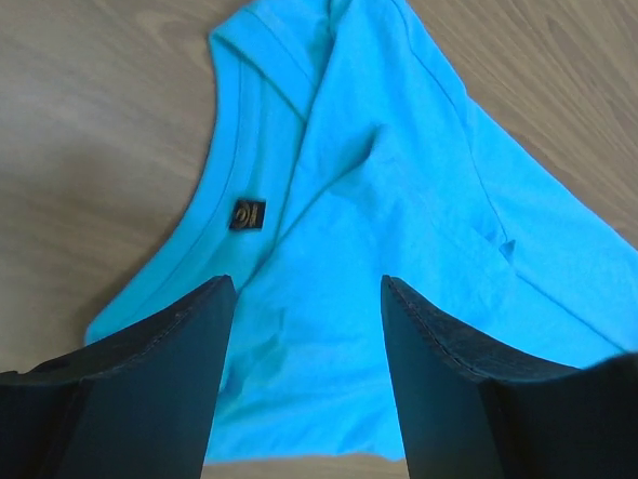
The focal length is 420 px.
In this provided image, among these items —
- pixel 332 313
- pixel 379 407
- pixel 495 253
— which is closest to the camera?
pixel 332 313

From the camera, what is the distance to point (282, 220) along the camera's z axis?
22.8cm

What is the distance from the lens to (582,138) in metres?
0.363

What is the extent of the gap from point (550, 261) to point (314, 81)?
10.28 inches

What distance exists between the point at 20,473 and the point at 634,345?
56.7 centimetres

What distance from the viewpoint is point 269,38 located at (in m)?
0.206

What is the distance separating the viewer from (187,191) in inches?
8.06

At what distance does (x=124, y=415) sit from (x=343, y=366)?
19.6 cm

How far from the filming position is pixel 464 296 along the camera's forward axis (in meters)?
0.293

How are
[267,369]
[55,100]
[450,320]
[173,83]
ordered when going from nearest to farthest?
[450,320] < [55,100] < [173,83] < [267,369]

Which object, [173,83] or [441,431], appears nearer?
[441,431]

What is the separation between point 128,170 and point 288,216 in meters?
0.081

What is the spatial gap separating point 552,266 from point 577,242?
3.9 cm

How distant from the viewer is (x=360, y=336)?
0.257 m

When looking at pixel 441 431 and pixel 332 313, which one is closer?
pixel 441 431

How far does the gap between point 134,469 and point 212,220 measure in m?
0.144

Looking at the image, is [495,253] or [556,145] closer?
[495,253]

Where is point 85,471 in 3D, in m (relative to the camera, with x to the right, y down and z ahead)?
(-0.035, 0.035, 0.063)

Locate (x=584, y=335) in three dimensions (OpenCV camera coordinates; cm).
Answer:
(25.6, 9.3, 40.2)

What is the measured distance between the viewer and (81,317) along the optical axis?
189mm

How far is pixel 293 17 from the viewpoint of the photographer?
0.210 metres

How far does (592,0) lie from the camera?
0.344 m

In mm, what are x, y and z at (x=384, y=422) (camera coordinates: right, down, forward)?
(43, 120, 277)
